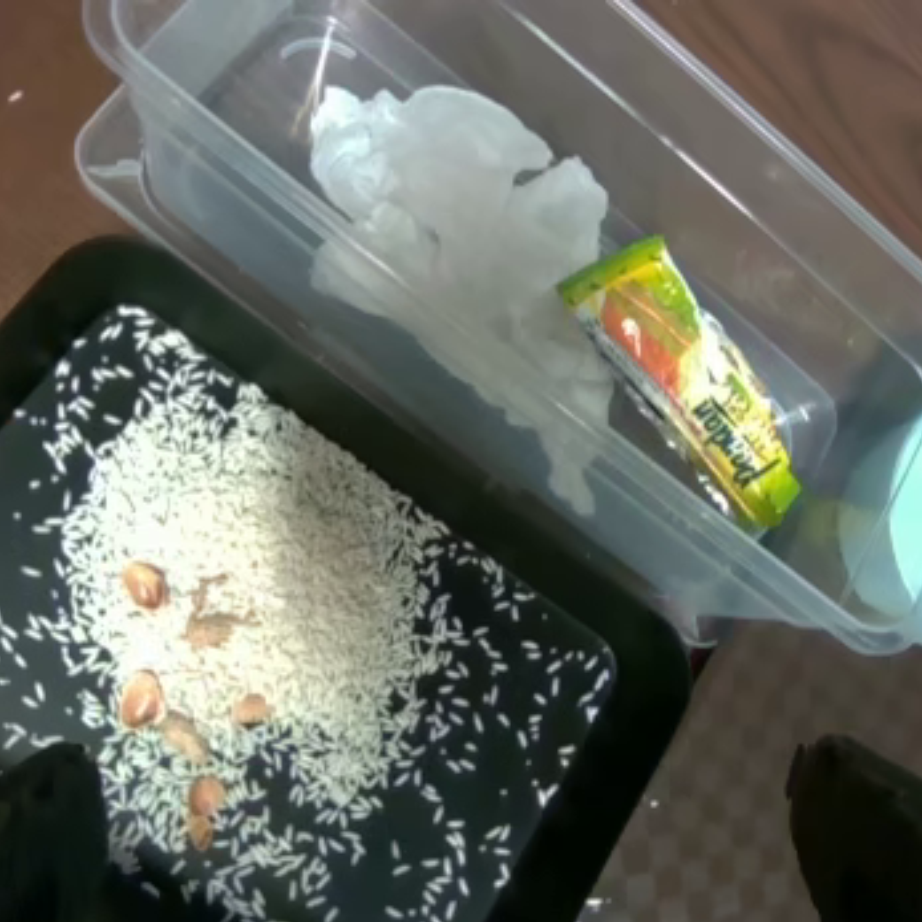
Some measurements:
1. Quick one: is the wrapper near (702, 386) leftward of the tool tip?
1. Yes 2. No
2. No
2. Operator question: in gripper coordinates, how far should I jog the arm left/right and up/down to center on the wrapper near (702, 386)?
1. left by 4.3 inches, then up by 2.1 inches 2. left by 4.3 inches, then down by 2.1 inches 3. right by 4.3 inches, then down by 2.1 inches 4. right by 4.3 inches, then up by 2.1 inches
3. right by 4.3 inches, then down by 2.1 inches
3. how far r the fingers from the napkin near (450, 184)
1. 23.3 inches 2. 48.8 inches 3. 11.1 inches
3. 11.1 inches
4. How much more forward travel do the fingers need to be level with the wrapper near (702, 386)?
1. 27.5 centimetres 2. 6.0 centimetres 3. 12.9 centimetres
1. 27.5 centimetres
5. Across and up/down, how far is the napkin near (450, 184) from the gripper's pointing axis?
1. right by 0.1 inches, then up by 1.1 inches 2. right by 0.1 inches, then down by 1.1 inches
1. right by 0.1 inches, then up by 1.1 inches
